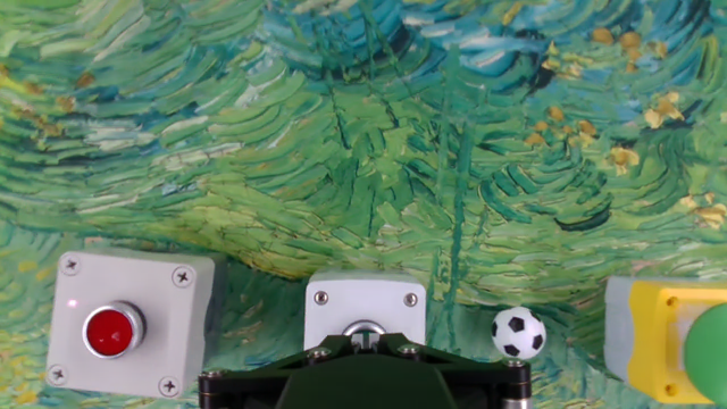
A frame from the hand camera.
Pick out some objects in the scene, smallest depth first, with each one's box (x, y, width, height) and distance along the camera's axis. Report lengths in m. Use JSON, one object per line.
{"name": "white box with button", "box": [47, 249, 179, 149], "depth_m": 0.268}
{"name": "white box with button", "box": [304, 272, 122, 78], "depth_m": 0.294}
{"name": "yellow box with button", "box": [604, 277, 123, 129], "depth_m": 0.309}
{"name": "small soccer ball", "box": [492, 307, 54, 53], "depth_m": 0.338}

